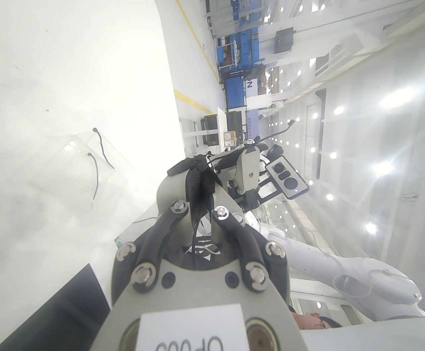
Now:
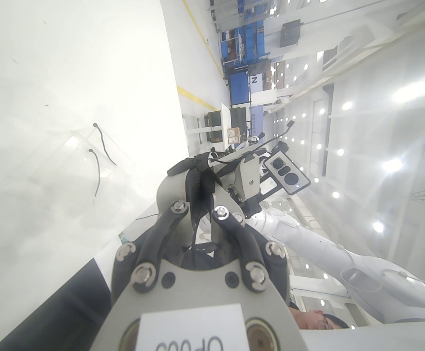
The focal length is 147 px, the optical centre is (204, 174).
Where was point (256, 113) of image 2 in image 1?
[252, 116]
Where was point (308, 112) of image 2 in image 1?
[302, 116]
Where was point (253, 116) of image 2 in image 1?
[248, 120]
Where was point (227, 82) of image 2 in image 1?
[223, 86]
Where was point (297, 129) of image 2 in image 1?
[291, 133]
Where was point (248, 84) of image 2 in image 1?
[243, 88]
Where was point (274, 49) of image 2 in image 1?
[268, 55]
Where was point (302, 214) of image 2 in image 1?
[297, 216]
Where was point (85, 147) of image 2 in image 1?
[84, 151]
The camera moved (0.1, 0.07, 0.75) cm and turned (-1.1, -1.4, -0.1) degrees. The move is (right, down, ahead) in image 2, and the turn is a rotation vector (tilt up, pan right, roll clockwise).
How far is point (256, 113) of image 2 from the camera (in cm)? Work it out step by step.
Match in image 1: (252, 116)
Lens distortion: small
Corrected for the turn = (252, 116) rotated by (1.1, 1.4, 0.1) degrees = (257, 112)
Shift in x = 257 - 256 = 1 px, too small to triangulate
Depth ≈ 584.2 cm
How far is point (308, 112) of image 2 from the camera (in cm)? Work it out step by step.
Match in image 1: (302, 116)
Lens distortion: small
Corrected for the turn = (302, 116) rotated by (1.1, 1.4, 0.1) degrees = (308, 112)
Shift in x = 308 - 308 = 0 px, too small to triangulate
Depth ≈ 555.7 cm
